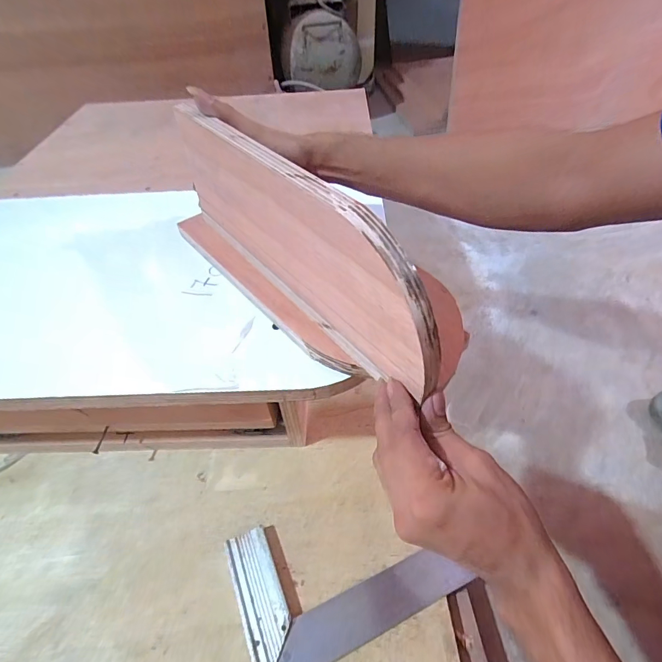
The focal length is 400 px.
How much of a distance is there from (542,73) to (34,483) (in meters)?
1.443

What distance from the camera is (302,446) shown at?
51.2cm

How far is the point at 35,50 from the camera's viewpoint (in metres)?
1.041

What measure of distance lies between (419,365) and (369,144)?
9.66 inches

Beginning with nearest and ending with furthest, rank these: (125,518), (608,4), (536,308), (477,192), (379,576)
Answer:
(477,192) → (379,576) → (125,518) → (536,308) → (608,4)

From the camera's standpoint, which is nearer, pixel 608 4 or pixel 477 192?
pixel 477 192

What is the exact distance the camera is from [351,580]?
16.11 inches

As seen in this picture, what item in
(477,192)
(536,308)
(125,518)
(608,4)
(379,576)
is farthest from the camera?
(608,4)

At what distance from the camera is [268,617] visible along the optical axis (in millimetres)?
381

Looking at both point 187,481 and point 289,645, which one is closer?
point 289,645

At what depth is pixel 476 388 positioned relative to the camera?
0.610 metres

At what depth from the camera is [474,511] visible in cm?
23.8

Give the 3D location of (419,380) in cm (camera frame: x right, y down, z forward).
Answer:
(6.1, 3.4, 27.4)

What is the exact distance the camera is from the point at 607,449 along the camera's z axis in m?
0.546

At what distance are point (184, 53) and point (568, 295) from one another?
1.145 metres

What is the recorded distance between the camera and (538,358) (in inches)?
25.71

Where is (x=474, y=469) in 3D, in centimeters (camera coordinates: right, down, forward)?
(9.2, 8.9, 25.7)

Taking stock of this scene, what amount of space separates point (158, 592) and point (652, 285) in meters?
0.912

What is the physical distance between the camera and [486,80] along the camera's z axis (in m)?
1.083

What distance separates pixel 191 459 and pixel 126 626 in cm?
17.4

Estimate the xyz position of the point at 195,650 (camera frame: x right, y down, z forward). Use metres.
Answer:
(-0.129, 0.303, 0.379)

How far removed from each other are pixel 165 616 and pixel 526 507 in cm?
36.8

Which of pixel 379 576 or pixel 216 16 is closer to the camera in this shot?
pixel 379 576
